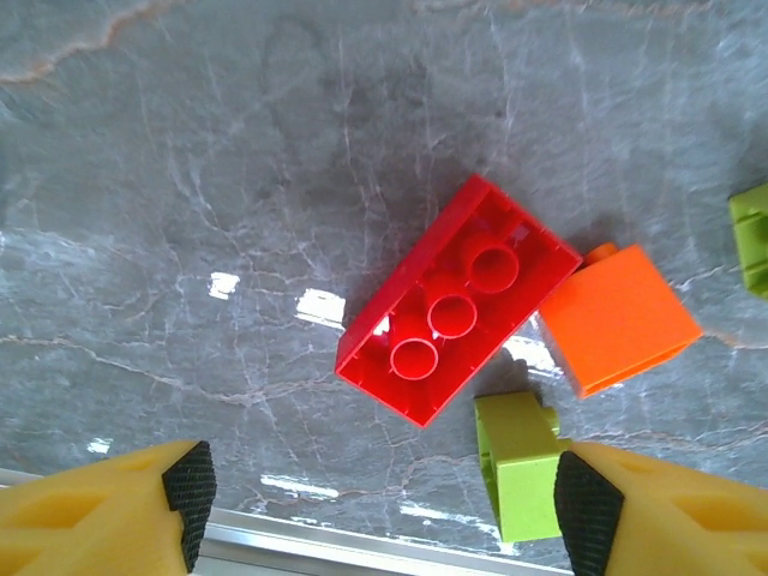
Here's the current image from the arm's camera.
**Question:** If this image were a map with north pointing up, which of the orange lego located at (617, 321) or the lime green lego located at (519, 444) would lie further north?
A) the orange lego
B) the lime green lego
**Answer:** A)

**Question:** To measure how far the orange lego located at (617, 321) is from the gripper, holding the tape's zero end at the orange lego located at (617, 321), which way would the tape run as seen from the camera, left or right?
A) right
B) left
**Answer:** B)

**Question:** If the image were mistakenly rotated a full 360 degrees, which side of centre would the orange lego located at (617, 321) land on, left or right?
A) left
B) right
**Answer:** B)

